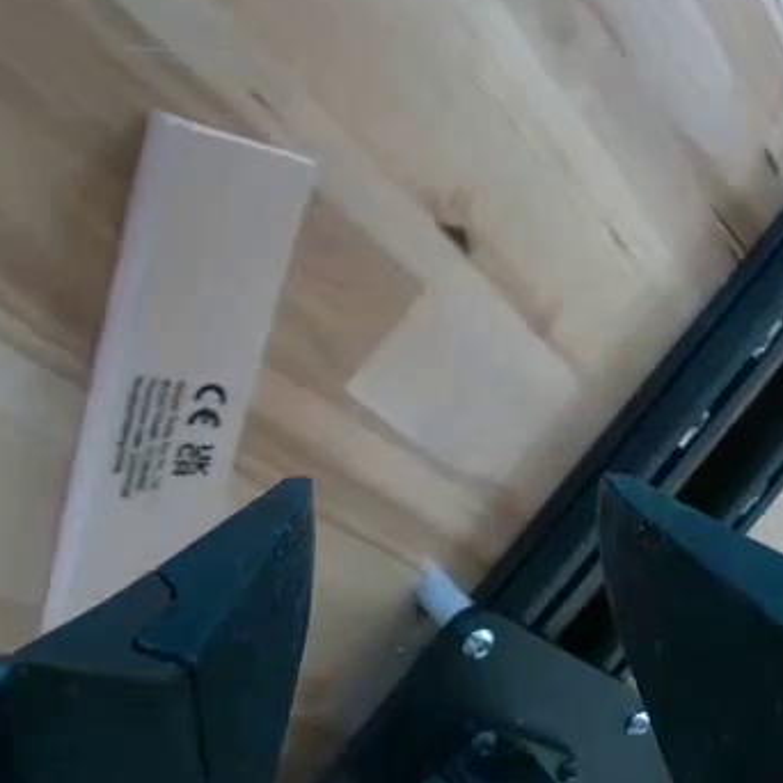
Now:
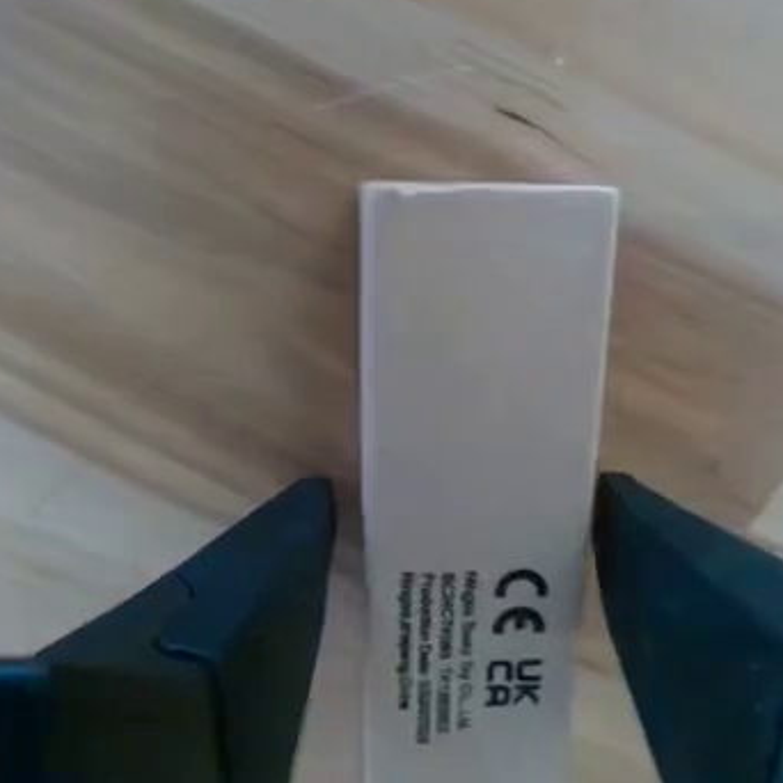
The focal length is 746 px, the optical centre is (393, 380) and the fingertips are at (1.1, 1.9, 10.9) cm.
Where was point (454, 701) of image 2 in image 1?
[151, 469]
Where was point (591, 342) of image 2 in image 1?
[280, 254]
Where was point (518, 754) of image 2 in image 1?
[188, 510]
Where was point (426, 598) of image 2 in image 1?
[148, 395]
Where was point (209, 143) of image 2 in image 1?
[49, 49]
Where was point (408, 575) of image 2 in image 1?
[140, 378]
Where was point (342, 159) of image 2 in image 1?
[140, 88]
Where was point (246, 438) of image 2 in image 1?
[20, 268]
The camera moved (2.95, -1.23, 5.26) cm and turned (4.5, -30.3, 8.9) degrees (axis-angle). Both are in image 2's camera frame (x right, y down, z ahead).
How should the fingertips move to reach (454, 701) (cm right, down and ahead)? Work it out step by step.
In image 1: (151, 469)
Lens distortion: small
Without the rotation = (151, 469) rotated by (-4.5, 30.3, -8.9) degrees = (576, 533)
Shift in y = 533 - 701 = -168 px
Pixels from centre = 533 - 380 = 153 px
Depth = (focal length * move down - pixels from centre * move ahead) / shift = (746 * (-1.23) - 153 * 5.26) / (-168) = (-917.58 - 804.78) / (-168) = -1722.36 / (-168) = 10.3 cm
Right of the camera = (x - centre x) * depth / focal length = (454 - 393) * 10.3 / 746 = 0.8 cm
Down from the camera = (y - centre y) * depth / focal length = (701 - 380) * 10.3 / 746 = 4.4 cm
Offset = (right, down, depth) - fingertips = (0.8, 4.4, 10.3) - (1.1, 1.9, 10.9) = (-0.3, 2.5, -0.6) cm
If I closed now, would that point be between the fingertips? no
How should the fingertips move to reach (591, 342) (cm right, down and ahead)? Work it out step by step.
In image 1: (280, 254)
Lens distortion: small
Without the rotation = (280, 254) rotated by (-4.5, 30.3, -8.9) degrees = (672, 297)
Shift in x = 672 - 591 = 81 px
Pixels from centre = 672 - 393 = 279 px
Depth = (focal length * move right - pixels from centre * move ahead) / shift = (746 * 2.95 - 279 * 5.26) / 81 = (2200.7 - 1467.54) / 81 = 733.16 / 81 = 9.1 cm
Right of the camera = (x - centre x) * depth / focal length = (591 - 393) * 9.1 / 746 = 2.4 cm
Down from the camera = (y - centre y) * depth / focal length = (342 - 380) * 9.1 / 746 = -0.5 cm
Offset = (right, down, depth) - fingertips = (2.4, -0.5, 9.1) - (1.1, 1.9, 10.9) = (1.3, -2.4, -1.8) cm
If I closed now, would that point be between the fingertips? no
